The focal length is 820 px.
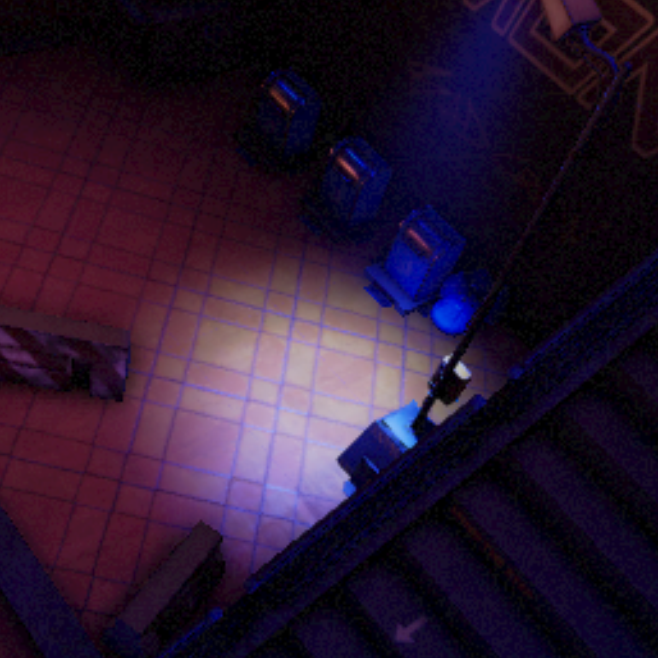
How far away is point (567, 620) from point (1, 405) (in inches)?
281

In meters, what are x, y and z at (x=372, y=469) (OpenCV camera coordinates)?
(0.55, 1.86, 10.44)

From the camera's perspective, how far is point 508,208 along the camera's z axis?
13.6 m

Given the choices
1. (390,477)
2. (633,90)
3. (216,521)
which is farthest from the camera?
(633,90)

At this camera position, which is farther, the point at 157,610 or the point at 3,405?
the point at 3,405

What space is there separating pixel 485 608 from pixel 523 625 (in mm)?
421

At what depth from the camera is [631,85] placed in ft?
38.2

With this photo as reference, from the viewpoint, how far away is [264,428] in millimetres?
11006

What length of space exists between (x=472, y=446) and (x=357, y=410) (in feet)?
12.5

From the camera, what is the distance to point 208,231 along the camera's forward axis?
528 inches

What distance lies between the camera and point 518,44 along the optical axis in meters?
12.8

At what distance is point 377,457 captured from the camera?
1041 cm

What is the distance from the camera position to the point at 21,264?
11.9 meters

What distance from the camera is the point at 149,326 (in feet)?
38.4

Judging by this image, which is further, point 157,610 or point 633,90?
point 633,90

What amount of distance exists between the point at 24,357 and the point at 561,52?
8.24m

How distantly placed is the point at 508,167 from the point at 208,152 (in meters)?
4.99

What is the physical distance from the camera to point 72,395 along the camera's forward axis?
1054 cm

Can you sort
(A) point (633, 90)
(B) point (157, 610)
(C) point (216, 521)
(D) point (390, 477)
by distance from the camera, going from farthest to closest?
(A) point (633, 90), (C) point (216, 521), (B) point (157, 610), (D) point (390, 477)

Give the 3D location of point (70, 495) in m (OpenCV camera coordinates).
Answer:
(-3.10, 2.01, 9.52)

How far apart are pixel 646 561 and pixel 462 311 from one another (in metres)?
5.94

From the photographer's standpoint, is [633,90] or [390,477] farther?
[633,90]

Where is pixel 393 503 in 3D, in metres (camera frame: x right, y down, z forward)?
(0.61, 1.69, 7.67)
